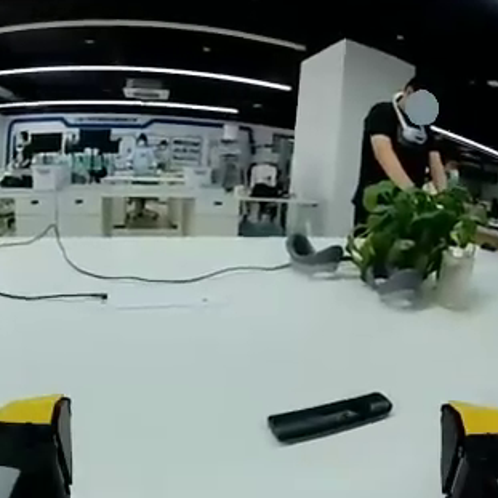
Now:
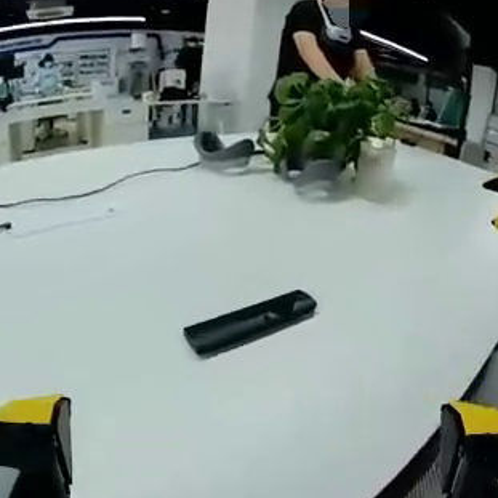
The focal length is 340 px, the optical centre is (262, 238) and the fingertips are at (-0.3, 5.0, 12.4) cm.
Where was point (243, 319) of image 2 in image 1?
[323, 414]
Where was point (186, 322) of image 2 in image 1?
[270, 412]
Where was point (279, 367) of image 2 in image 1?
[352, 459]
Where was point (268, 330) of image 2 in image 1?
[346, 426]
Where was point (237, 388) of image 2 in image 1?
[312, 474]
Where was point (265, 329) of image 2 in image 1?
[343, 424]
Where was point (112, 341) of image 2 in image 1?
[199, 419]
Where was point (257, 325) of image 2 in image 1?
[336, 421]
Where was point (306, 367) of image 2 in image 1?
[377, 461]
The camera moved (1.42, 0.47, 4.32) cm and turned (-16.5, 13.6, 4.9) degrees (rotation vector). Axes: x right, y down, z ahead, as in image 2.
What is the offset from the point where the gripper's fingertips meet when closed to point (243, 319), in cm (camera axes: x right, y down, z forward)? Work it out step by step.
In image 1: (323, 414)
Lens distortion: too large to triangulate
Depth ≈ 34.6 cm
Right of the camera ≈ -2.0 cm
Down from the camera ≈ 8.5 cm
From the fingertips = (right, down, depth) − fingertips = (-2.0, 8.5, 34.6) − (-0.3, 5.0, 12.4) = (-1.7, 3.5, 22.2) cm
If I closed now, would that point be between the fingertips? no
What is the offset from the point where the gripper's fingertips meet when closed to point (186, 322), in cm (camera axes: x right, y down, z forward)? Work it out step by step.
In image 1: (270, 412)
Lens distortion: too large to triangulate
Depth ≈ 34.8 cm
Right of the camera ≈ -8.1 cm
Down from the camera ≈ 9.0 cm
From the fingertips = (right, down, depth) − fingertips = (-8.1, 9.0, 34.8) − (-0.3, 5.0, 12.4) = (-7.8, 4.0, 22.4) cm
If I closed now, would that point be between the fingertips? no
